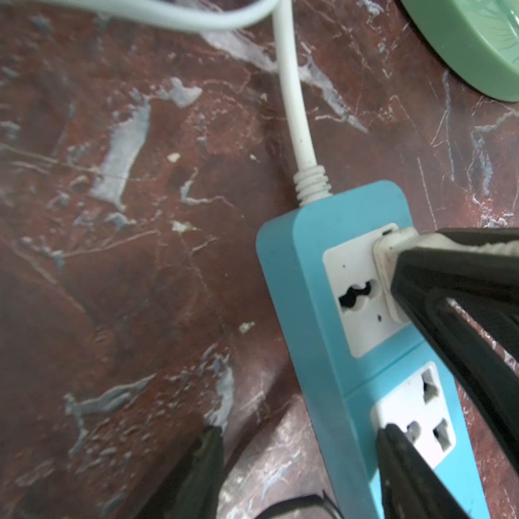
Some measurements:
claw tip to the light blue power strip distance: 22 mm.
